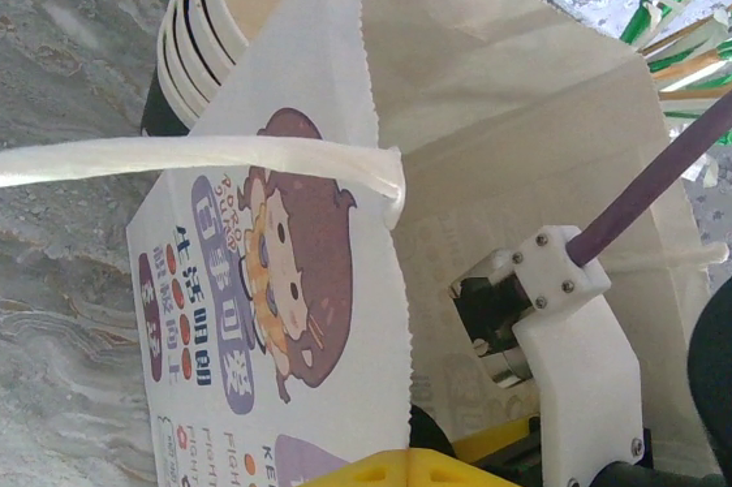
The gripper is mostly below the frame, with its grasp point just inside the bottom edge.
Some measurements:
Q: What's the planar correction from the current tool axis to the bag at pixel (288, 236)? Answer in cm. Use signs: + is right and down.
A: (-3.1, -2.7)
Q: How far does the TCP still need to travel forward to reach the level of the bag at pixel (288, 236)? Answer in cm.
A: 5.7
